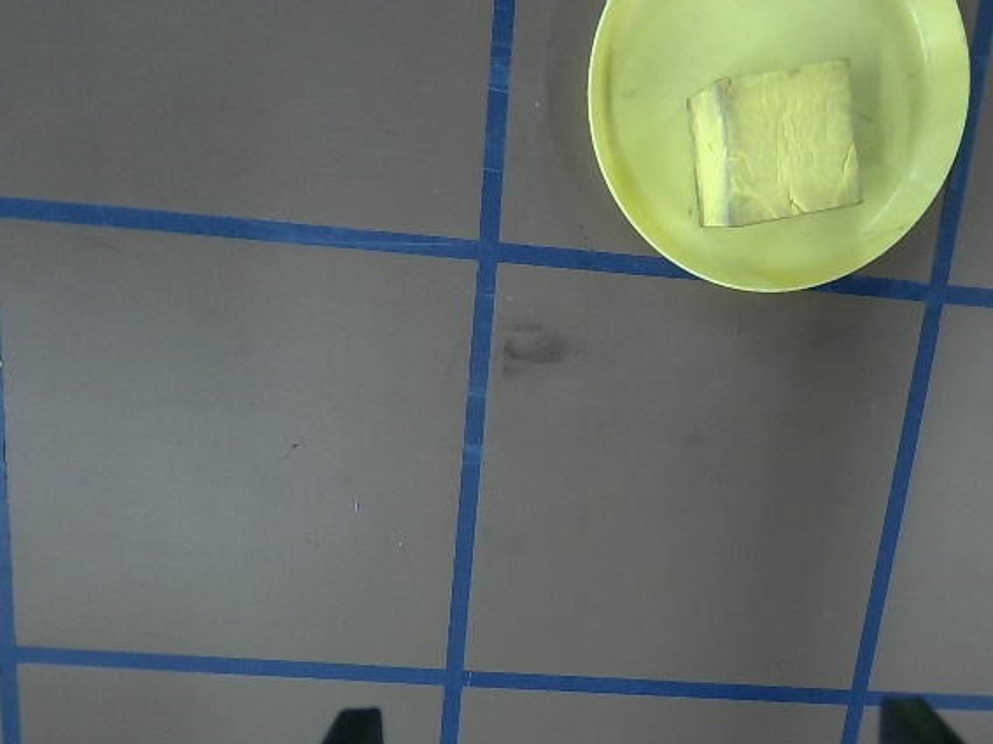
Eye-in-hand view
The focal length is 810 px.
Q1. Please work out how wide the yellow block at <774, 144> is. [cm] Use a full sentence.
A1. The yellow block at <774, 144> is roughly 7.4 centimeters across.

Q2. Distance from the yellow plate at <647, 104> to the yellow block at <774, 144> (cm)? Use a full sentence.
A2. Measured in 3D, the distance from the yellow block at <774, 144> to the yellow plate at <647, 104> is 7.8 centimeters.

